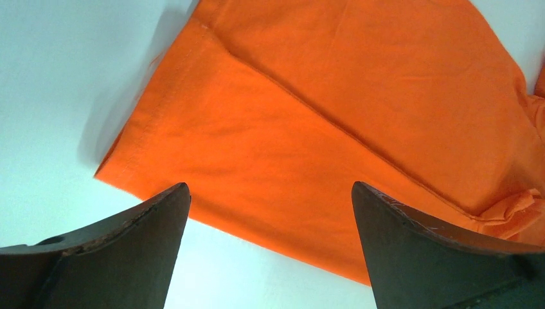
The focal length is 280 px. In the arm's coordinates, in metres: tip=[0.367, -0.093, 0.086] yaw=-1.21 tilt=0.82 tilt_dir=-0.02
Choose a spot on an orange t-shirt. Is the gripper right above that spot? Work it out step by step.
Orange t-shirt: at (319, 94)
Going straight down, the gripper lands at: (234, 165)
Offset right in the image: about 0.077 m
Offset up in the image: about 0.057 m
Image right, in the arm's axes = (cos(yaw), sin(yaw)) = (cos(-1.21), sin(-1.21)) = (0.353, -0.936)
Image up, in the arm's axes = (-sin(yaw), cos(yaw)) = (0.936, 0.353)
Move = offset right * image right + offset up * image up = 0.077 * (0.353, -0.936) + 0.057 * (0.936, 0.353) = (0.081, -0.052) m
Goal = tip + move = (0.367, -0.093) + (0.081, -0.052) = (0.448, -0.145) m
Length of the move = sqrt(0.081^2 + (-0.052)^2) = 0.096 m
Lined up (within 0.02 m)? 0.096 >= 0.02, so no
